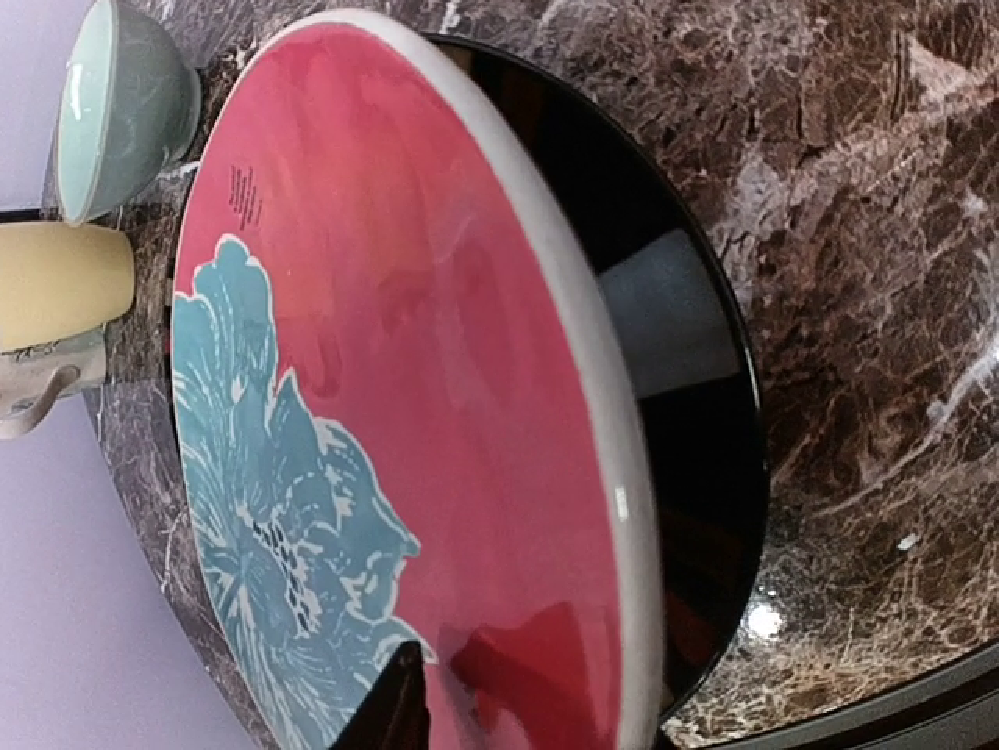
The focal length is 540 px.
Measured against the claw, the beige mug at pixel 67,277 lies left.
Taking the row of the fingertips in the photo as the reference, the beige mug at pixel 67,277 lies above it.
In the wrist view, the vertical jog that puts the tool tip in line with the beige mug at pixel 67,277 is 4.0 centimeters up.
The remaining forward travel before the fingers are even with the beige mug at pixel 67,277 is 19.2 centimeters.
